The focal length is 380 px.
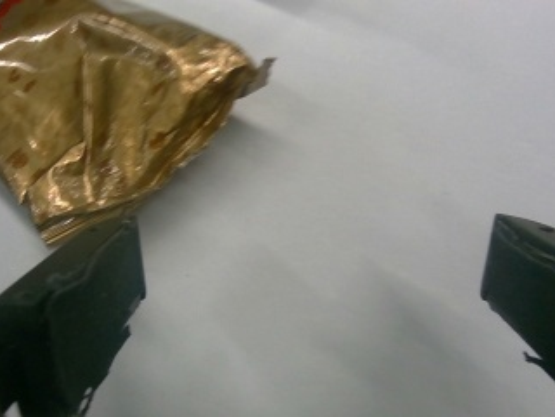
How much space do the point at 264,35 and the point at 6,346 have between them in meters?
0.158

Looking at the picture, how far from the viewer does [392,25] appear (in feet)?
0.575

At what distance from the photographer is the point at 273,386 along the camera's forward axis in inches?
4.37

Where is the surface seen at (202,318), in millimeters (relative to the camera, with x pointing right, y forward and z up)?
(-24, 120, -35)

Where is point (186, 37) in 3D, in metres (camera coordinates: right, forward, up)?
(-0.030, 0.122, 0.055)

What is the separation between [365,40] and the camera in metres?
0.171

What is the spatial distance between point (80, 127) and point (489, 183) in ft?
0.470

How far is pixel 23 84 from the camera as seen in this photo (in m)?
0.125

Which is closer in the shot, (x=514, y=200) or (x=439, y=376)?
(x=439, y=376)

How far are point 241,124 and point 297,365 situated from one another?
0.303ft

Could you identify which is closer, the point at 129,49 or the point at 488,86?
the point at 129,49

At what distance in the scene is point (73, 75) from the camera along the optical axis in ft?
0.401

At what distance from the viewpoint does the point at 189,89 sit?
11.7 cm

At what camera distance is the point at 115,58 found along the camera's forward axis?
4.78 inches

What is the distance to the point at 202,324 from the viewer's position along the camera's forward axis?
0.119 meters

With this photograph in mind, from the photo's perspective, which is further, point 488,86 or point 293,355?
point 488,86

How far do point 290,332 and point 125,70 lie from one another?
0.098 meters
